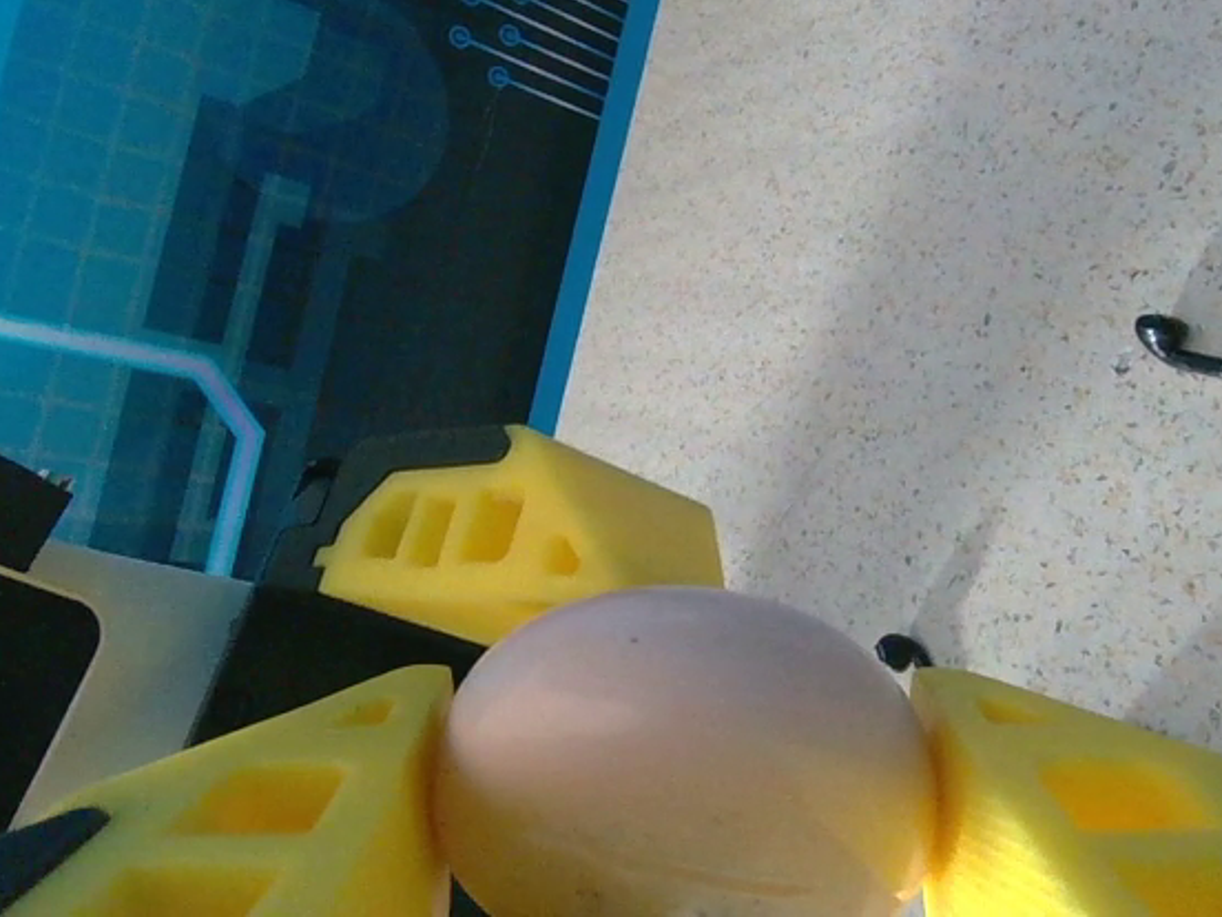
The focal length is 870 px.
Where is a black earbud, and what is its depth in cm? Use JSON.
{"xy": [1161, 331], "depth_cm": 28.2}
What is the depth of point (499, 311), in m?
0.749
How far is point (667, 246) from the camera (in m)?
0.602
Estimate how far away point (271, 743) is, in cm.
7.4
